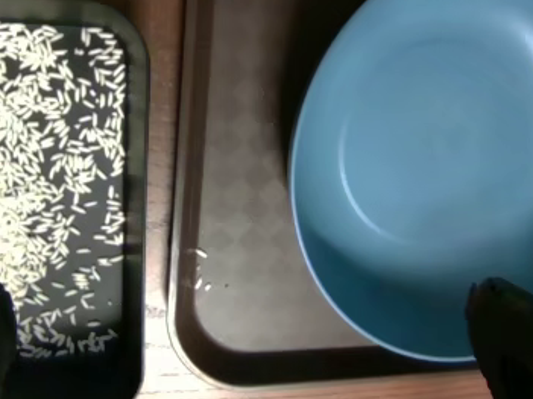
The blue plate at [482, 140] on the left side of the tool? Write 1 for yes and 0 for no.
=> 0
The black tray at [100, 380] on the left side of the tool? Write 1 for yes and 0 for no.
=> 1
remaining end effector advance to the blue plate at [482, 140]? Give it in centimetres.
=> 17.9cm ahead.
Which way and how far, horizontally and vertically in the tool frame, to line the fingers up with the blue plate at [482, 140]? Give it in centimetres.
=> The gripper should go 14.0cm right and 5.5cm down.
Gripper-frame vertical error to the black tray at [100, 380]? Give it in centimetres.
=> Go 14.9cm down.
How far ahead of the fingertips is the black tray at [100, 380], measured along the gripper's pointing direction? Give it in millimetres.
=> About 96mm, forward only.
